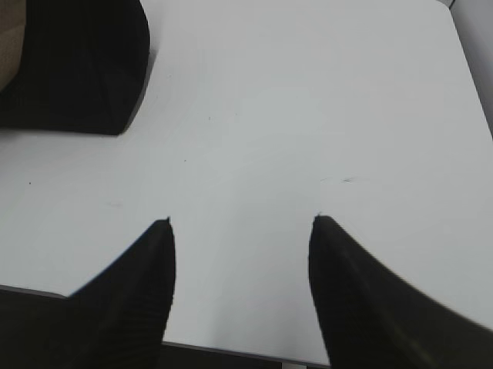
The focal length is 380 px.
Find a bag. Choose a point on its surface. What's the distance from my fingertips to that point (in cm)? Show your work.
Where the fingertips would meet: pixel (244, 249), depth: about 12.1 cm
Bag: pixel (78, 69), depth: about 34.9 cm
Forward = object depth - fingertip depth = 34.9 - 12.1 = 22.8 cm
Right of the fingertips: about -15.5 cm
Down from the fingertips: about -11.8 cm
Total distance = sqrt(forward^2 + right^2 + down^2) = sqrt(22.8^2 + (-15.5)^2 + (-11.8)^2) = 30.0 cm
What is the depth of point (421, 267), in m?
0.340
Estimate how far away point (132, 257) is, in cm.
9.2
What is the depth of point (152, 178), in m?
0.378
